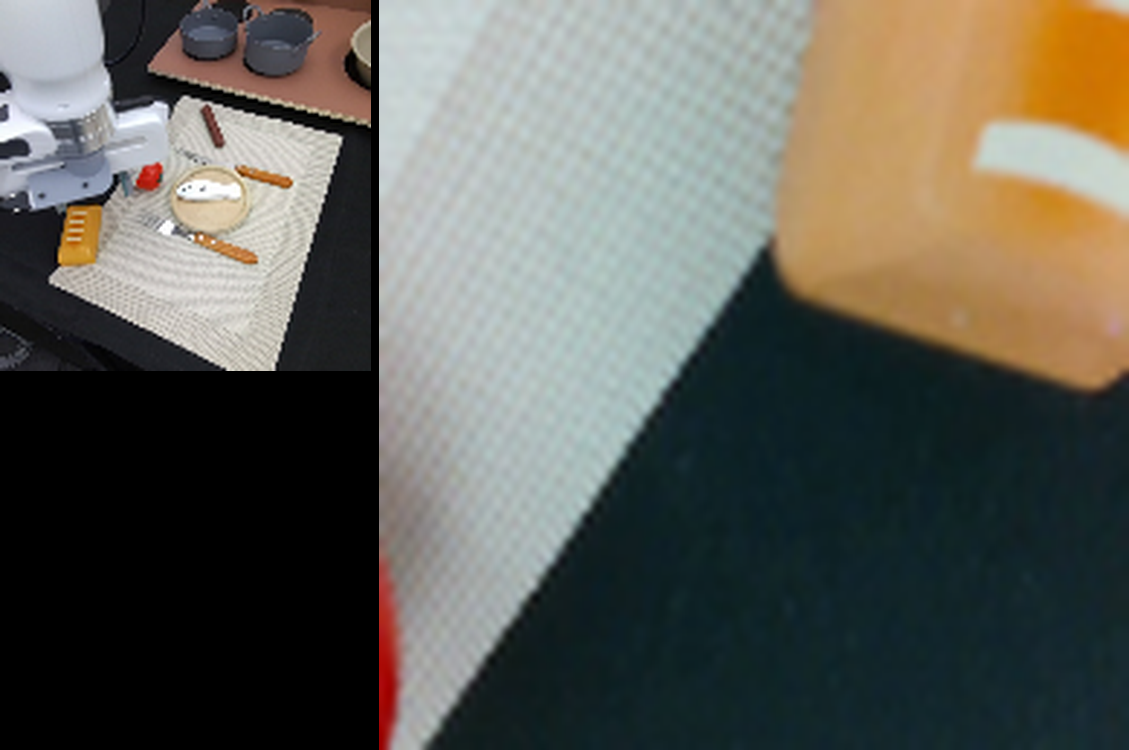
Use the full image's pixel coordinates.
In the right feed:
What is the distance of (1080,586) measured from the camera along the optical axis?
7.04 inches

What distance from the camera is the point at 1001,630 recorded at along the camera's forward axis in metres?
0.183

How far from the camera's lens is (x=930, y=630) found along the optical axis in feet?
0.601

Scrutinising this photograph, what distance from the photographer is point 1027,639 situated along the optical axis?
0.183 m

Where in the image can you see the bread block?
[1044, 74]

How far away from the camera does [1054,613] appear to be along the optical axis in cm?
18.1

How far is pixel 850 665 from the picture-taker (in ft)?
0.612
